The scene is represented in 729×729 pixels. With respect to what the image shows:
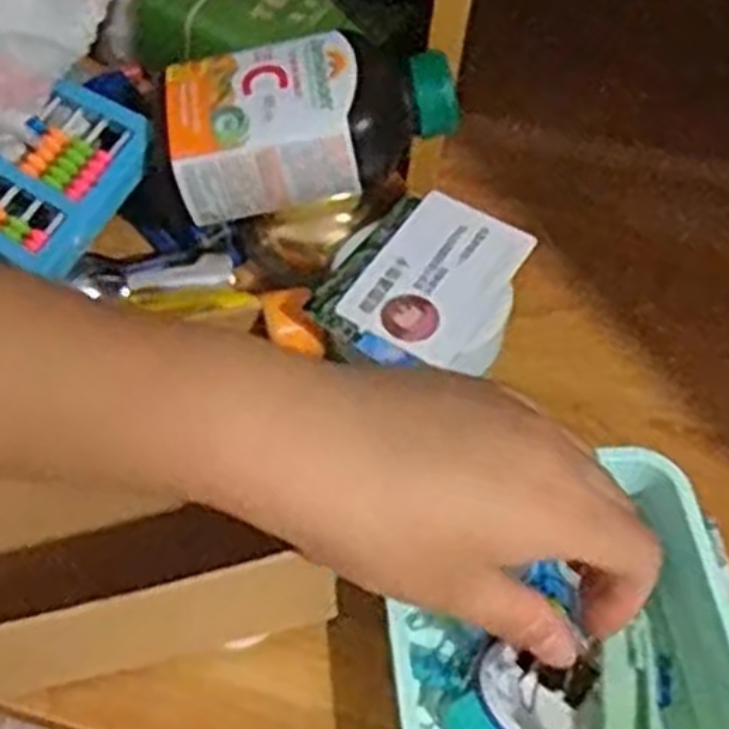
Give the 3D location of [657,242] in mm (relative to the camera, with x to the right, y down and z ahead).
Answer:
(157, -68, 592)

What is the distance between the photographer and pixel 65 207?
0.469 metres

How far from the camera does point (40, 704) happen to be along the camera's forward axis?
1.364 ft

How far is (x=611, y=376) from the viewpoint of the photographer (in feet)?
1.714

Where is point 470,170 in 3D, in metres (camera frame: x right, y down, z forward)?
(0.058, -0.108, 0.589)

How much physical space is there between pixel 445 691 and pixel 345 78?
0.845 ft

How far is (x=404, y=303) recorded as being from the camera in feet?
1.501

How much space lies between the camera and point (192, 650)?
42.7 cm

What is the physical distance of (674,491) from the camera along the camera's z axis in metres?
0.449

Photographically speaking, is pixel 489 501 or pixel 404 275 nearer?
pixel 489 501

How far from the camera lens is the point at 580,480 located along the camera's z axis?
13.13 inches

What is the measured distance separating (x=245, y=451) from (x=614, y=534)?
11.4cm

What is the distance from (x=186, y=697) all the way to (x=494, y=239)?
0.232 metres

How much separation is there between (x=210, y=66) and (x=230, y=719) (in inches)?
11.06

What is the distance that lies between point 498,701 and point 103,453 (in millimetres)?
189

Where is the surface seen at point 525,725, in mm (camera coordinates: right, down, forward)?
(57, 132, 417)

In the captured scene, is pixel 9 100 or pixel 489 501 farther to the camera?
pixel 9 100

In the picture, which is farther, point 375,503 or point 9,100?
point 9,100

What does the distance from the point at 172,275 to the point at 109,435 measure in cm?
18.5

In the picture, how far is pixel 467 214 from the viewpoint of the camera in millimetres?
484

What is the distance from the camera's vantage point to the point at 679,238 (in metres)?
0.596
